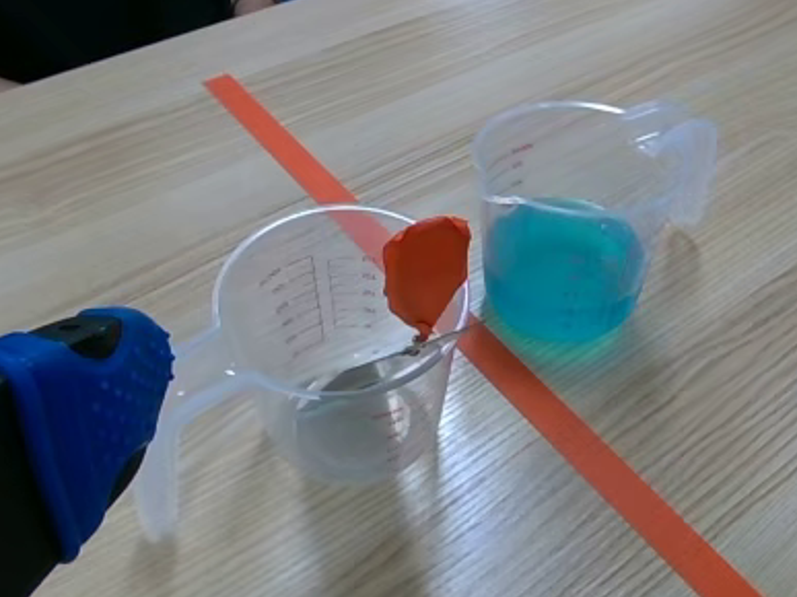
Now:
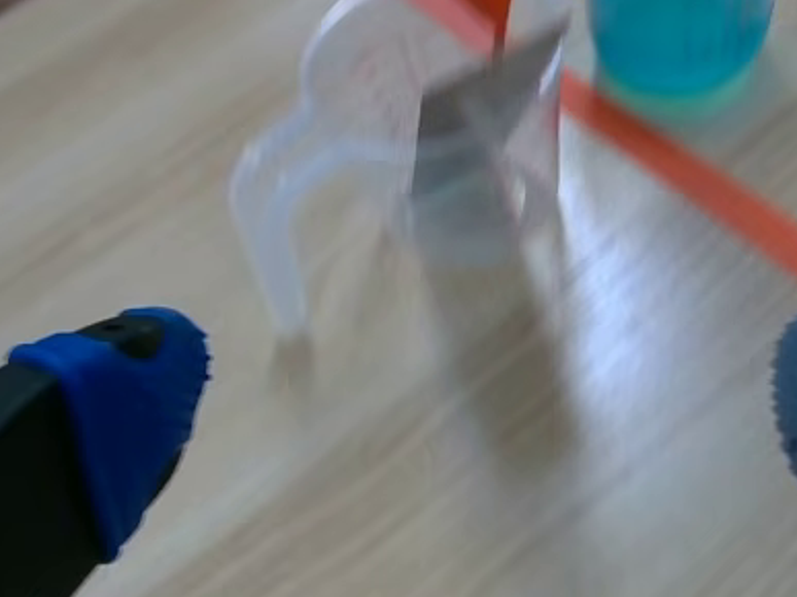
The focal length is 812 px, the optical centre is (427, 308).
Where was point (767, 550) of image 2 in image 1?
out of view
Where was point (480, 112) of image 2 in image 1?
[385, 372]
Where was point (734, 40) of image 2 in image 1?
[609, 307]
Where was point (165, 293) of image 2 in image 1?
hidden
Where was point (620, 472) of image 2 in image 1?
out of view
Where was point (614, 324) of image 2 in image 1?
[477, 565]
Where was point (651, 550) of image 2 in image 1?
out of view
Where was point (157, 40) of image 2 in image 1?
[59, 190]
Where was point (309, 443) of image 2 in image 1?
out of view
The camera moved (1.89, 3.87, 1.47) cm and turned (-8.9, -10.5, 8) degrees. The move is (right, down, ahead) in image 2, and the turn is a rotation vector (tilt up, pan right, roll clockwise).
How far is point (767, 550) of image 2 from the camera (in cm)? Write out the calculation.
Same point in image 1: out of view, so can't triangulate
Estimated depth ≈ 25.6 cm
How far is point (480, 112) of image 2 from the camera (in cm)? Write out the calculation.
Same point in image 1: (385, 372)
Lens distortion: small
Corrected for the turn = (385, 372) rotated by (8.9, 10.5, -8) degrees = (535, 240)
Shift in y = 240 − 112 = 128 px
Pixels from centre = 240 − 308 = -68 px
Depth = (focal length × move down − pixels from centre × move ahead) / shift = (812 × 3.87 − (-68) × 1.47) / 128 = (3142.44 − (-99.96)) / 128 = 3242.4 / 128 = 25.3 cm
